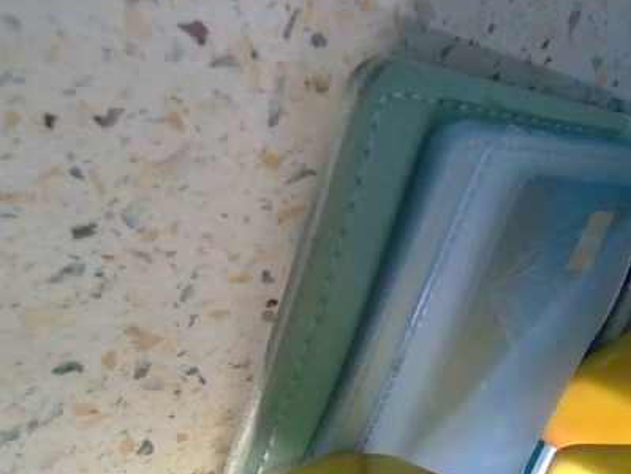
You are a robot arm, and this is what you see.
Prompt: Please report the distance between the lens and the spot at pixel x=293, y=321. (Unit: centimeters) Number only.
Response: 7.6

Prompt: Can you tell how far the spot at pixel x=266, y=141 is from the camera in centimeters? Number only.
Response: 6.7

Prompt: Compare the depth of the spot at pixel x=195, y=165 and the spot at pixel x=625, y=362; which is closer to the camera?
Response: spot at pixel x=195, y=165

Prompt: Estimate the distance that separates the spot at pixel x=266, y=141 and the spot at pixel x=620, y=405. (Unit: centimeters) Number only.
Response: 9.0

